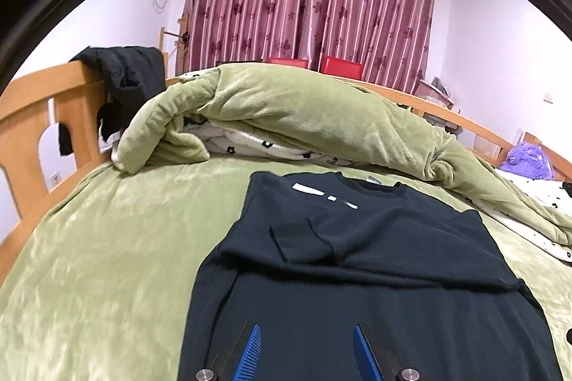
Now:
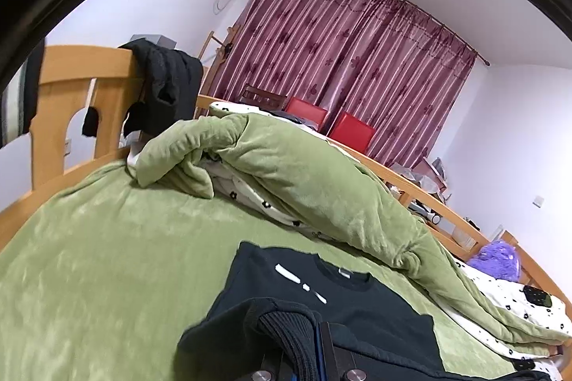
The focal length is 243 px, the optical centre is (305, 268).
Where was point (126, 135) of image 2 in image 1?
[106, 140]
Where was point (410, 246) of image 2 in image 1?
[437, 154]
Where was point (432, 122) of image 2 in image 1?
[417, 43]
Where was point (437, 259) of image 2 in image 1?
[471, 162]
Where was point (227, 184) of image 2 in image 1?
[221, 141]
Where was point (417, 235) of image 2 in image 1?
[441, 141]
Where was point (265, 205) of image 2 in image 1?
[266, 145]
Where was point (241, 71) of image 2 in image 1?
[207, 52]
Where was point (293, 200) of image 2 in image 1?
[294, 130]
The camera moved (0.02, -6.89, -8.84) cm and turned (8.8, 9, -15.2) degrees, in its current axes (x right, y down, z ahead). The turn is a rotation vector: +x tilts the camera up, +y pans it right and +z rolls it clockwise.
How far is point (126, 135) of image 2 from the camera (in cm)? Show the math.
Same point in image 1: (106, 140)
Lens distortion: too large to triangulate
Depth by eye ≈ 60.4 cm
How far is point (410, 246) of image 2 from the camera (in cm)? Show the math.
Same point in image 1: (437, 154)
Lens distortion: too large to triangulate
Depth by eye ≈ 78.5 cm
